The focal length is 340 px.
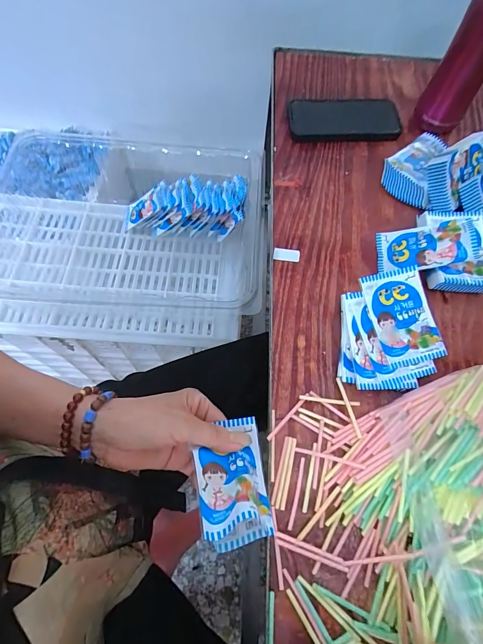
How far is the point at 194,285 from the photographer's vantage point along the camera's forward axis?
2.193ft

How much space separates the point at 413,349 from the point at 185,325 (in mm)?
378

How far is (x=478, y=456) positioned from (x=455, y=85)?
486 millimetres

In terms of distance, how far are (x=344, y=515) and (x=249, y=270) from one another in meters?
0.425

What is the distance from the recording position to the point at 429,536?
10.96 inches

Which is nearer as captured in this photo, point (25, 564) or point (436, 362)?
point (25, 564)

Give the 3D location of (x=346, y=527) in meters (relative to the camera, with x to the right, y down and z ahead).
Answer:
(0.094, 0.183, 0.300)

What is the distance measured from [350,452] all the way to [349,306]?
0.150 m

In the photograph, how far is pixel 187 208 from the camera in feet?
2.103

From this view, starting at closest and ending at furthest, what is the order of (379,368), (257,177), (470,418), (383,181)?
(470,418)
(379,368)
(383,181)
(257,177)

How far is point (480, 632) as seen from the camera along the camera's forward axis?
252mm

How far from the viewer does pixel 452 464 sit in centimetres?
28.9

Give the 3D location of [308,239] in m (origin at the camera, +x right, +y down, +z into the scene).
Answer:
(0.087, -0.107, 0.438)

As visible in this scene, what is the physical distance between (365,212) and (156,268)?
422 millimetres

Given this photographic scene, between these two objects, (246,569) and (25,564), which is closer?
(25,564)

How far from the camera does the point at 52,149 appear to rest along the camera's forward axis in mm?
1005

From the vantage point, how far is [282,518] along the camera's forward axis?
1.002 feet

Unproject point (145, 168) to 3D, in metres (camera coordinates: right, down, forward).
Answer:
(-0.316, -0.508, 1.114)

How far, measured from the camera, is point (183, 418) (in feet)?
0.935

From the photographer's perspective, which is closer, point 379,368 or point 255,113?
point 379,368

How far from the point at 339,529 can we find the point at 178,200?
586 millimetres

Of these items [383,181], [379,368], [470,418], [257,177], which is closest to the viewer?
[470,418]

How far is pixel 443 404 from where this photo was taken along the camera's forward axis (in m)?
0.317
